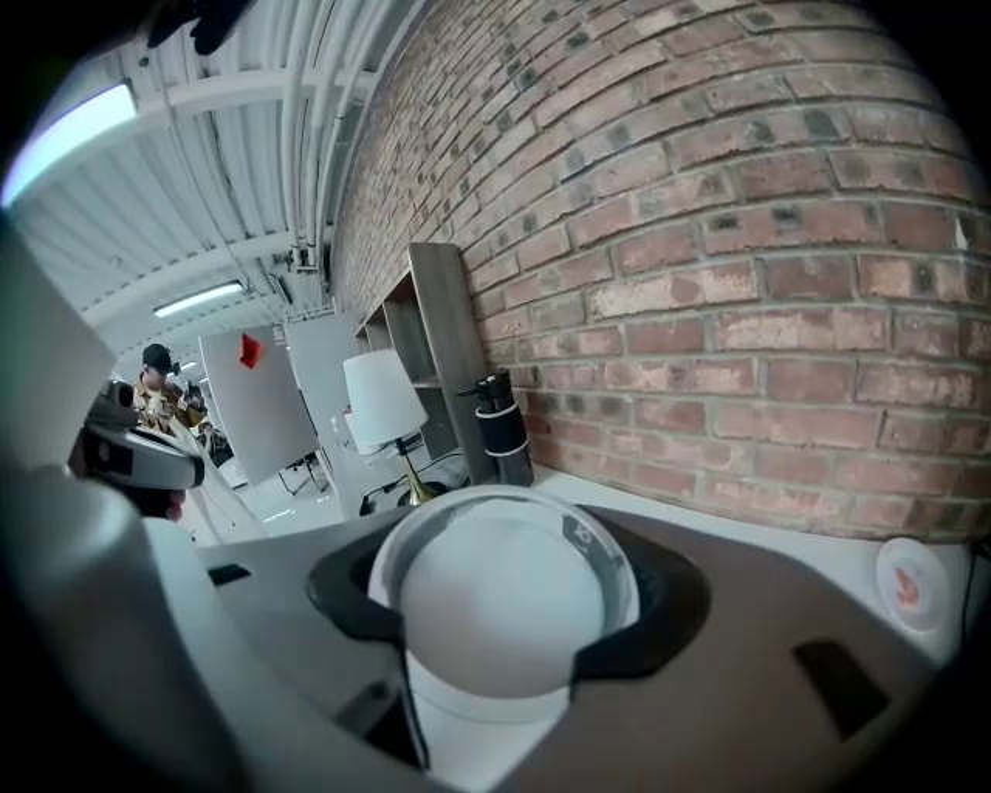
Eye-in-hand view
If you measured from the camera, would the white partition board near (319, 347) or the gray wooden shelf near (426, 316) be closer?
the gray wooden shelf
